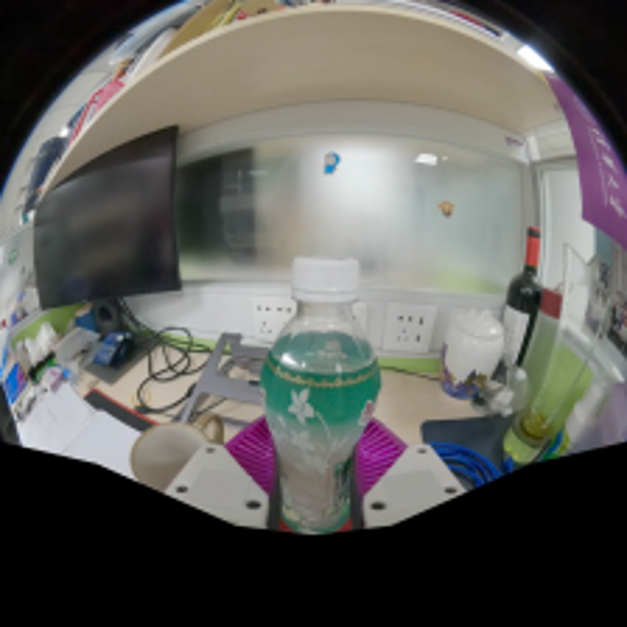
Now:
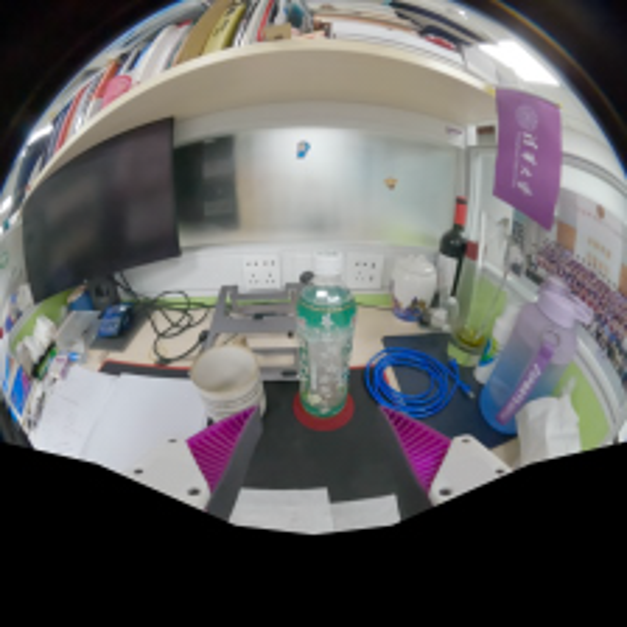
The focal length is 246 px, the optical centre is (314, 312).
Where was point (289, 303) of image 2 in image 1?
hidden
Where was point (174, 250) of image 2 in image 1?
[173, 283]
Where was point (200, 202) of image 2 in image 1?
[210, 228]
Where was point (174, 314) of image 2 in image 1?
[175, 354]
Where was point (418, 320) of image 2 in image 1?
[472, 398]
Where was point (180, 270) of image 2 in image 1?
[184, 305]
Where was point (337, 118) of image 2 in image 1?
[373, 123]
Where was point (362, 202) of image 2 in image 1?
[410, 235]
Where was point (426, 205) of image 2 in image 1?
[491, 241]
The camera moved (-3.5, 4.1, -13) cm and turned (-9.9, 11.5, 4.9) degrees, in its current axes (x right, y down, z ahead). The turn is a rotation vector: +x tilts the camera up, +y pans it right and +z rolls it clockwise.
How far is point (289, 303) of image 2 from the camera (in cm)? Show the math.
Same point in image 1: hidden, so can't triangulate
Depth by eye ≈ 50.2 cm
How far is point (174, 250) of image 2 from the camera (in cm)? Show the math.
Same point in image 1: (173, 283)
Lens distortion: too large to triangulate
Depth by eye ≈ 45.3 cm
